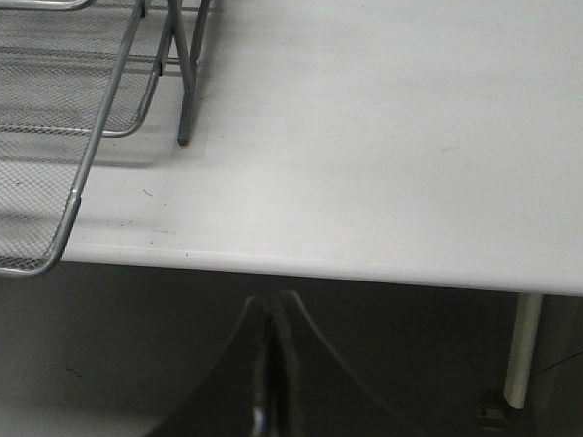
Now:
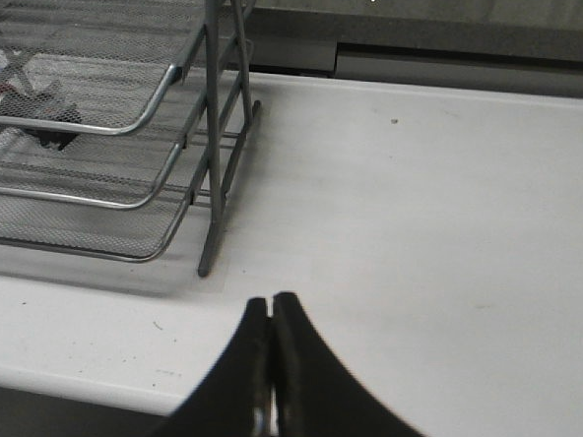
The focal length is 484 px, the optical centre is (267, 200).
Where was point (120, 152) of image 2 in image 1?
[82, 24]
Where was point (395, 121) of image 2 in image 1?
out of view
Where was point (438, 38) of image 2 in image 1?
out of view
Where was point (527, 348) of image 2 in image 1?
[484, 182]
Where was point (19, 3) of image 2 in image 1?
out of view
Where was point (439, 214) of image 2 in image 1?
[409, 62]
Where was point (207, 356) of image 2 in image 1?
[196, 216]
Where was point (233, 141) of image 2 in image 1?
[198, 1]
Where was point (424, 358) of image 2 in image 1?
[391, 199]
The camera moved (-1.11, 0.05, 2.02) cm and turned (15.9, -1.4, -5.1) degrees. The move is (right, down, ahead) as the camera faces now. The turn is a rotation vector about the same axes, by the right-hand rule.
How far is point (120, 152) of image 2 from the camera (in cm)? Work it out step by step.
Match in image 1: (82, 24)
Lens distortion: small
Corrected for the turn = (82, 24) rotated by (-15.9, 1.4, 5.1) degrees = (116, 152)
Disparity in x = 116 - 120 = -4 px, too small to triangulate
Depth ~ 54.4 cm
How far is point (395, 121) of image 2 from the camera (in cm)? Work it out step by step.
Match in image 1: out of view, so can't triangulate
Depth ~ 61.1 cm
